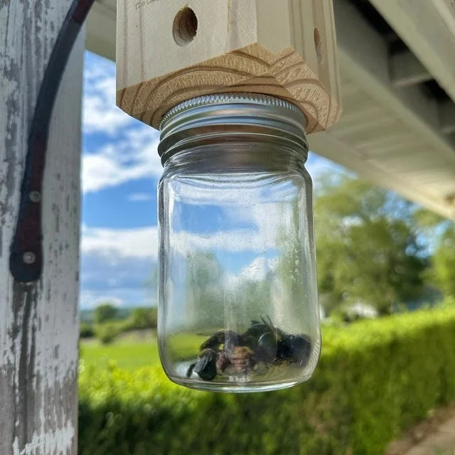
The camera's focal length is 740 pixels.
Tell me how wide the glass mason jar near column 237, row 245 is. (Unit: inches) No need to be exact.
3 in.
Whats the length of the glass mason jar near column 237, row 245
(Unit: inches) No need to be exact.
5 in.
